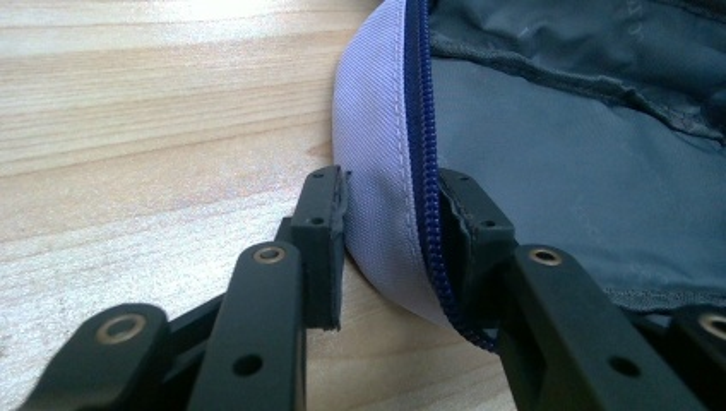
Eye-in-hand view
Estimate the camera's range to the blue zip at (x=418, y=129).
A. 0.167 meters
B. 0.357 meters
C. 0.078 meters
C.
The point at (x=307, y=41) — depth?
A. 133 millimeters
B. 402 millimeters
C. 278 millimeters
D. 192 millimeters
A.
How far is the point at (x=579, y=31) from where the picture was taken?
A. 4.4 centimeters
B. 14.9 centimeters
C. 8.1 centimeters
B.
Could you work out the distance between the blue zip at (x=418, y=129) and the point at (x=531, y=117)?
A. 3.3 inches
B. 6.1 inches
A.
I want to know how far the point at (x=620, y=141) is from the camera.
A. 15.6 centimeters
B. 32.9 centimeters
A.
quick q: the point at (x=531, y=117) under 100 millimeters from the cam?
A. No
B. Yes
A.
